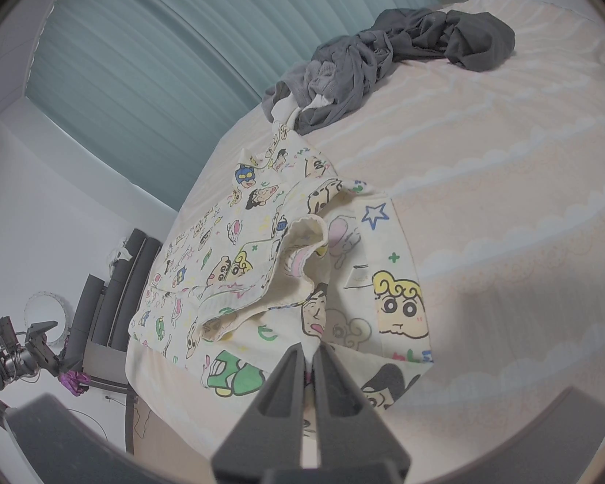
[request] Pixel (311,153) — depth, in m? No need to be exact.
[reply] It's roughly 0.24 m from the lens.
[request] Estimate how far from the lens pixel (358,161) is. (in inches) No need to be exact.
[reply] 8 in from the camera.
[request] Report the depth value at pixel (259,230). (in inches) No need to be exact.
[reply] Around 10 in.
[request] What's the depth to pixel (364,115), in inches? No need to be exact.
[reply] Approximately 10 in.
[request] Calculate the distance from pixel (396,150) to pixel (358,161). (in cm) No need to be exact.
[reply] Around 4 cm, point to point.
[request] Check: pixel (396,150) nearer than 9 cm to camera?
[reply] no
